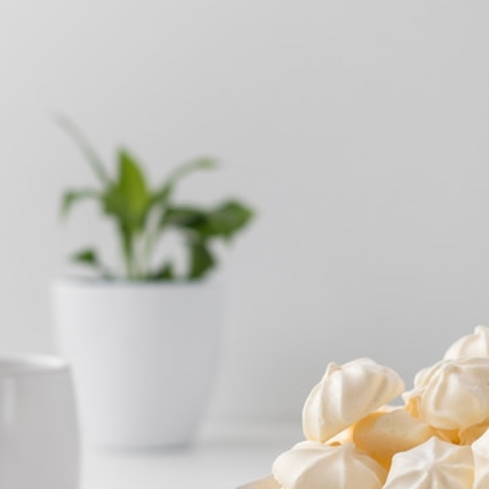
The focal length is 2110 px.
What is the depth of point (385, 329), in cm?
170.5
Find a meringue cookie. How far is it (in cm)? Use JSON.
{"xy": [329, 472], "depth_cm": 95.7}
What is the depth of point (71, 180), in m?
1.75
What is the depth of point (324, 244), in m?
1.71
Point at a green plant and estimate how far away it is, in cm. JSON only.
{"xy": [151, 216], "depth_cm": 166.7}
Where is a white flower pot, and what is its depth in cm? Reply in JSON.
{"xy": [139, 357], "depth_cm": 155.2}
